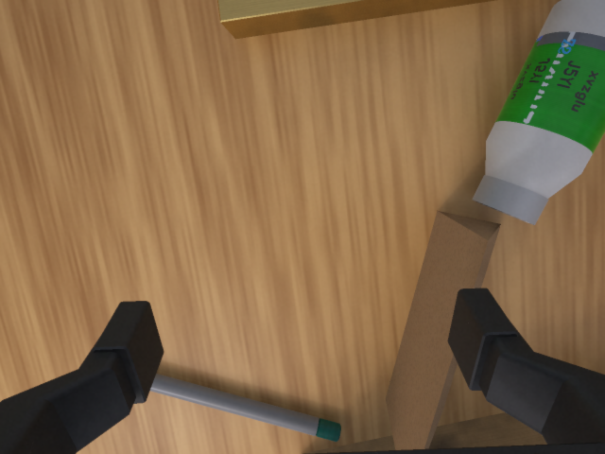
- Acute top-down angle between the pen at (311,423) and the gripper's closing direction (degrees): 16 deg
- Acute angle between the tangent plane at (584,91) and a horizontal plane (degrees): 7 deg
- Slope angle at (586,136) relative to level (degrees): 22 deg
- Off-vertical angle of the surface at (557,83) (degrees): 55 deg
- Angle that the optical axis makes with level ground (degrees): 78 deg
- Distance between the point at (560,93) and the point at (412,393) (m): 0.148 metres
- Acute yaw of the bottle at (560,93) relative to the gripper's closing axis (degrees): 66 deg
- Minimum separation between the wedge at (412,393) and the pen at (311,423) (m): 0.031 metres
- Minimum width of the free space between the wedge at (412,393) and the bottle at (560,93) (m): 0.006 metres
